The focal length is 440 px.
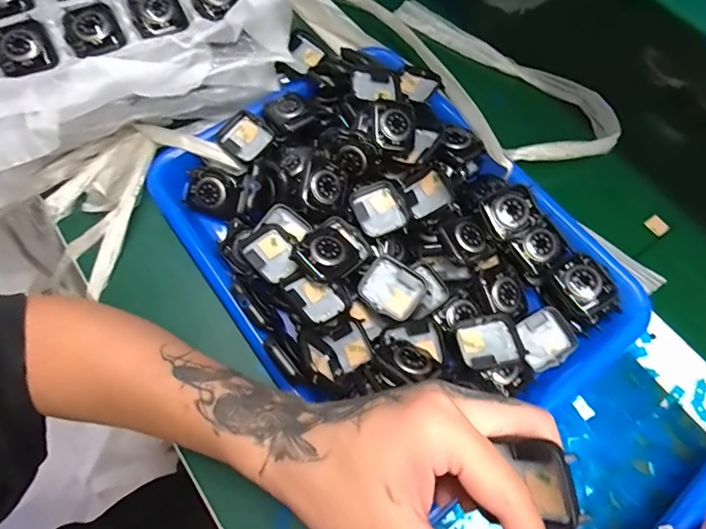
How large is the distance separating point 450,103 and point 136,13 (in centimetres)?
25.7

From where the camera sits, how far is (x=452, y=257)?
0.319 meters

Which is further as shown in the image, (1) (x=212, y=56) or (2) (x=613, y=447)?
(1) (x=212, y=56)

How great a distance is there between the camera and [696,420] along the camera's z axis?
12.35 inches

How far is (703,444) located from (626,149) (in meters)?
0.860

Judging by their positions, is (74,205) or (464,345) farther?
(74,205)

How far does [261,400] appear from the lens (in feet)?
0.733

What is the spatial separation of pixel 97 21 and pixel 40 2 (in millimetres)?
45

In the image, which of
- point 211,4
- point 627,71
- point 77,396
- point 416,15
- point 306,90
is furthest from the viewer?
point 627,71

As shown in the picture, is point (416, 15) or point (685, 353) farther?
point (416, 15)

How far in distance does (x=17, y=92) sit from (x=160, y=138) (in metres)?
0.097

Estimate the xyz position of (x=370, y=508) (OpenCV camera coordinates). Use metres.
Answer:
(0.007, 0.098, 0.178)

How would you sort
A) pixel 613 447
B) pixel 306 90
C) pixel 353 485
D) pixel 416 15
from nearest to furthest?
pixel 353 485
pixel 613 447
pixel 306 90
pixel 416 15

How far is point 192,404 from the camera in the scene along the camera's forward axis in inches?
8.83

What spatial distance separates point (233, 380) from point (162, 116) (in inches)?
10.06

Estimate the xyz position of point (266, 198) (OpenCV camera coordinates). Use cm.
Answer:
(-6.4, -4.9, 33.1)

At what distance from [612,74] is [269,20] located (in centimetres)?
85.0

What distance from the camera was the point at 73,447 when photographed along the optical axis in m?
0.729

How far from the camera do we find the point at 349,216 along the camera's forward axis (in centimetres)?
34.5

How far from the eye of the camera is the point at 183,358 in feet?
0.815

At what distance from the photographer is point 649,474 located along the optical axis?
30.1 cm

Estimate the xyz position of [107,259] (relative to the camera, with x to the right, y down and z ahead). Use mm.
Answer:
(-194, -4, 351)

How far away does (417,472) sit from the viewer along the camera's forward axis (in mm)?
172
